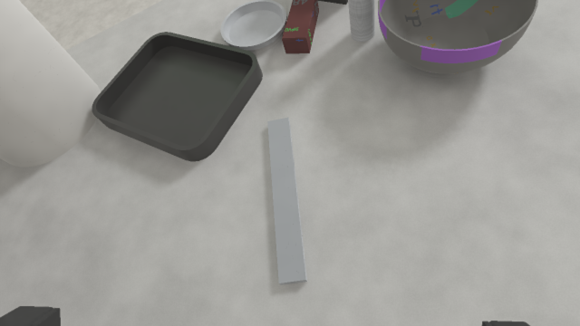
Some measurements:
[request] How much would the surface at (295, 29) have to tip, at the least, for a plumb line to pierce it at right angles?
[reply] Around 0 deg.
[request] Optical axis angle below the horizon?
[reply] Around 57 deg.
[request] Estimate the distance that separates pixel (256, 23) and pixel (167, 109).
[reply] Around 14.3 cm.
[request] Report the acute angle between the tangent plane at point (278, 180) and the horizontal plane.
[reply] Around 0 deg.
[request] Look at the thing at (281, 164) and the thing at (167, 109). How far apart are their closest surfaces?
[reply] Around 3.6 cm.
